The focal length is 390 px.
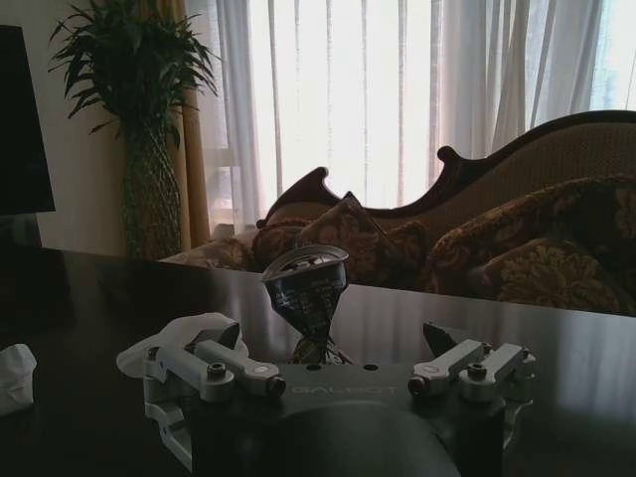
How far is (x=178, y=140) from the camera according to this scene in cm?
216.8

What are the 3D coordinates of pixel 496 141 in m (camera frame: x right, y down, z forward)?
(0.937, -0.515, 1.983)

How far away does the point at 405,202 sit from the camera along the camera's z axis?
7.359 ft

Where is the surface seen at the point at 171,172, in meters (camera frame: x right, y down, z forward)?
(-0.760, -0.371, 2.075)

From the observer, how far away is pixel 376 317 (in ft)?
1.272

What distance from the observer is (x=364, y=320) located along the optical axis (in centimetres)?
38.3

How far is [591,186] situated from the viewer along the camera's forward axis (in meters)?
1.158

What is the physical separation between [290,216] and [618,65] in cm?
164.5

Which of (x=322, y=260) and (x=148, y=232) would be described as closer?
(x=322, y=260)

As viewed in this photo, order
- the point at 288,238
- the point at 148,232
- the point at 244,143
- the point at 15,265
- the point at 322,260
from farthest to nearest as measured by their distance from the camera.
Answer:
the point at 244,143 → the point at 148,232 → the point at 288,238 → the point at 15,265 → the point at 322,260

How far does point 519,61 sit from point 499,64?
0.089 meters

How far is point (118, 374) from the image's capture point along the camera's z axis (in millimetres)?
300

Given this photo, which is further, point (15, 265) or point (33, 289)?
point (15, 265)

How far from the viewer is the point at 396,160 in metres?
2.227

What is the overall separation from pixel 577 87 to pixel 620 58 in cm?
18.7

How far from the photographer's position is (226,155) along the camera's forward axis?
2696 mm

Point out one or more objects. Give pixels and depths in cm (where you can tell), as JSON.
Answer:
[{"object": "dented can", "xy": [307, 289], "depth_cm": 21.5}, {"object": "tissue", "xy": [177, 338]}]

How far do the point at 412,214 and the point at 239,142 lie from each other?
4.741ft
